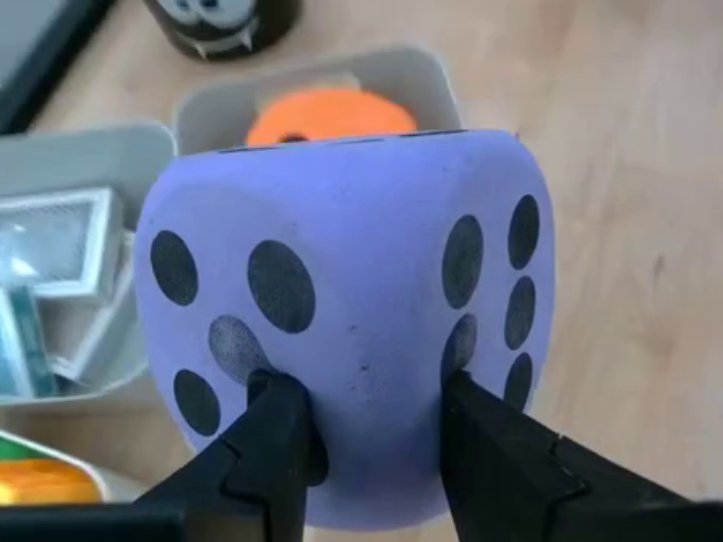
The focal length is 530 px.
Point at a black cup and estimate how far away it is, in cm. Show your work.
Location: (218, 30)
Endpoints: (162, 30), (289, 30)
Size in the image = 289 - 162 = 127 px
Real size ~ 9.0 cm
Distance = focal length * real size / size in the image = 530 * 9.0 / 127 = 37.6 cm
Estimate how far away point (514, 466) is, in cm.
6.7
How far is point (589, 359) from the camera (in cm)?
27.3
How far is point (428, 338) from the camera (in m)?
0.091
